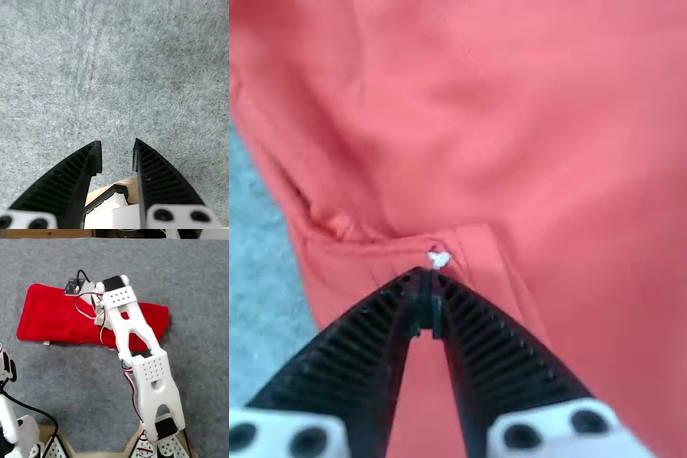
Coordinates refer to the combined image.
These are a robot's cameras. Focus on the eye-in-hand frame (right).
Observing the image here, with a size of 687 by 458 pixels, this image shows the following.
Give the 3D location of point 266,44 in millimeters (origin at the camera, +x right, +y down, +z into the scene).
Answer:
(-54, -52, 122)

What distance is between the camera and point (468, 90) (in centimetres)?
12.6

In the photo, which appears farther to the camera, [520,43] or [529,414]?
[520,43]

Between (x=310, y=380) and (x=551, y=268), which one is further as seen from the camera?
(x=551, y=268)

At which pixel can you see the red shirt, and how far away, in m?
(557, 143), 0.132 m

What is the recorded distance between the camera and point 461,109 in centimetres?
12.8

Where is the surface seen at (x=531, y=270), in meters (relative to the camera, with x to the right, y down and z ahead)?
(0.025, 0.014, 0.145)

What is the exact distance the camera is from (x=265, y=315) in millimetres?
158

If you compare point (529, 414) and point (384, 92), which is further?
point (384, 92)

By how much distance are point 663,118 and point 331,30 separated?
100 mm

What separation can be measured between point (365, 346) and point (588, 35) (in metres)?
0.102

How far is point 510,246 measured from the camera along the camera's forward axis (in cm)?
14.3

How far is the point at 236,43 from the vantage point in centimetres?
12.1

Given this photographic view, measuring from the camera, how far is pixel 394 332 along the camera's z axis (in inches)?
4.05

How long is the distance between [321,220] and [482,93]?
64 millimetres

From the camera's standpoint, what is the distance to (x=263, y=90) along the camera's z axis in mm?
126

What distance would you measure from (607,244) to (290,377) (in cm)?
10.2

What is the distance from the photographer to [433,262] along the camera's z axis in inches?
5.65
